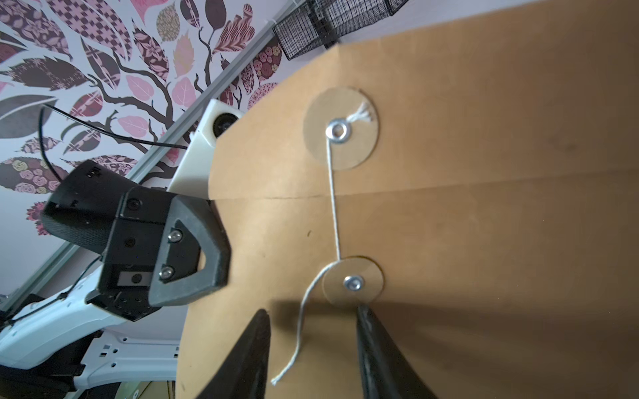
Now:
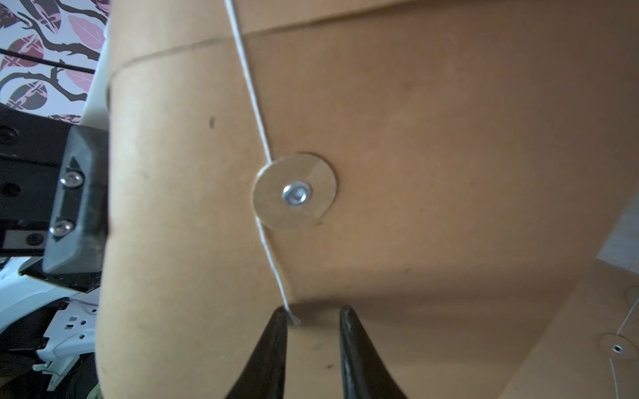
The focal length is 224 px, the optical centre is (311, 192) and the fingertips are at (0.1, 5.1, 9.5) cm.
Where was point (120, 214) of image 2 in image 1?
[240, 275]
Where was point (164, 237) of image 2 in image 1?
[262, 295]
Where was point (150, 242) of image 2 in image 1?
[253, 296]
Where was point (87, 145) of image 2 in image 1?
[195, 216]
